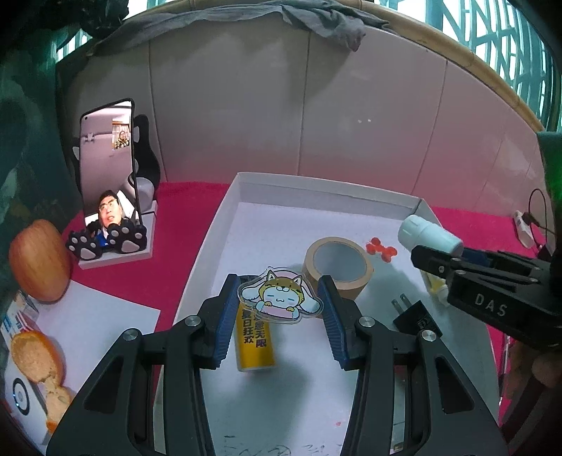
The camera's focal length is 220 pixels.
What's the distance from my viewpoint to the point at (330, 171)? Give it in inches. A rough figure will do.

Close to 11 inches.

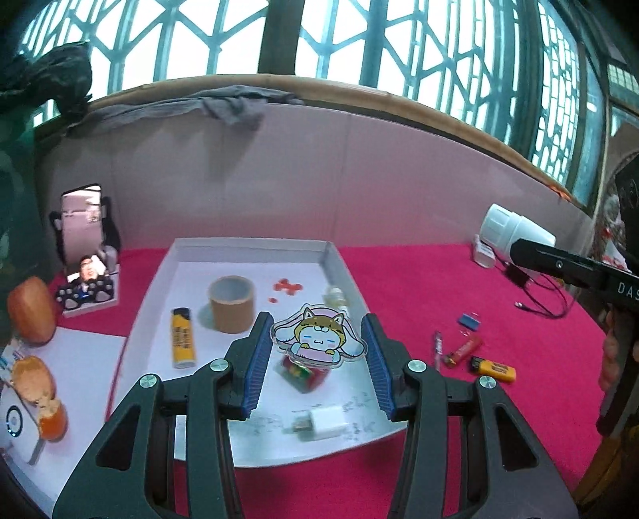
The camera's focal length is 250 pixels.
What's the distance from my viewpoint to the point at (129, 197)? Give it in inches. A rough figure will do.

Close to 12 inches.

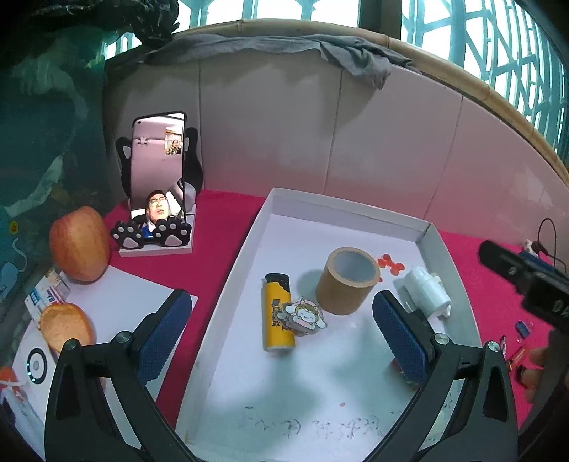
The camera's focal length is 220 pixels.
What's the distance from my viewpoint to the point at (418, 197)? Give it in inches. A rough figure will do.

Close to 12 inches.

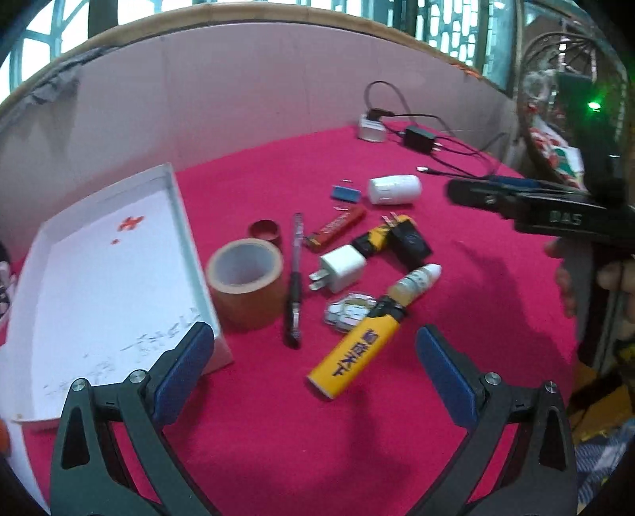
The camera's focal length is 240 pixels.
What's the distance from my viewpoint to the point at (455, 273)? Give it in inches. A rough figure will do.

Close to 9 inches.

